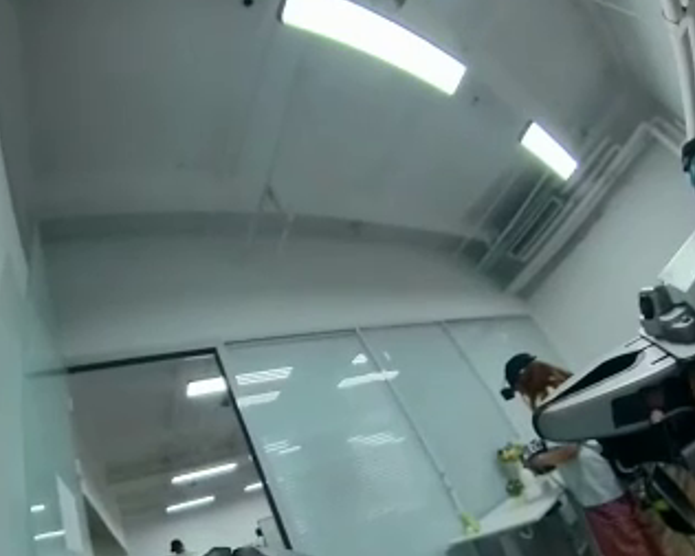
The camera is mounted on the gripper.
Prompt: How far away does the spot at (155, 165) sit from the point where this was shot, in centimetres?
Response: 199.7cm.

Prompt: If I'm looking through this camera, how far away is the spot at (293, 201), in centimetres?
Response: 282.0cm.

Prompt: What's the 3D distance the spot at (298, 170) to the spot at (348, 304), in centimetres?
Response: 111.6cm.

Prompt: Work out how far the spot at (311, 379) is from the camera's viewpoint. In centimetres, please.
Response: 205.4cm.

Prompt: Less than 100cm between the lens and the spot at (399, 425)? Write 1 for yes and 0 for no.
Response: 0

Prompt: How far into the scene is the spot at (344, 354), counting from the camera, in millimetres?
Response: 2376mm.

